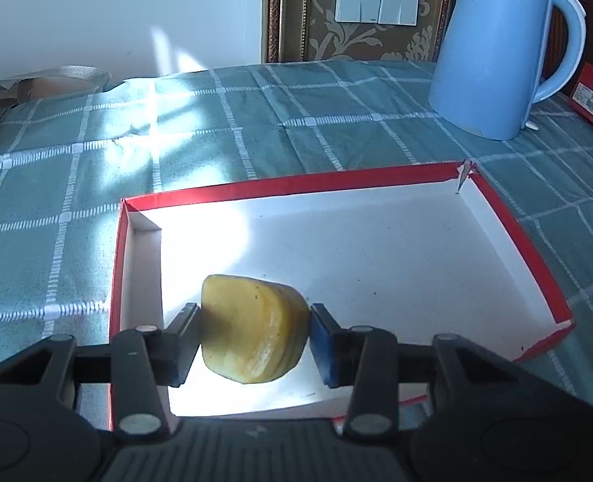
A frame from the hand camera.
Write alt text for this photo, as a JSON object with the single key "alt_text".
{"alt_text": "A black two-fingered gripper around a yellowish object over a shallow white box with a red rim, on a checked cloth with a blue jug behind."}
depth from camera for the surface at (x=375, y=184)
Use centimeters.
Around 33.7 centimetres.
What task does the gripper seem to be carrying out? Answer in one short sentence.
It seems to be picking up or putting down a yellowish object in a shallow box.
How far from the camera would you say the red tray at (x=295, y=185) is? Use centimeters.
That's 31.8 centimetres.
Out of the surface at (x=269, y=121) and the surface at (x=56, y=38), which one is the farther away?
The surface at (x=56, y=38), I'd say.
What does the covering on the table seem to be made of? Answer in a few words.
Woven fabric
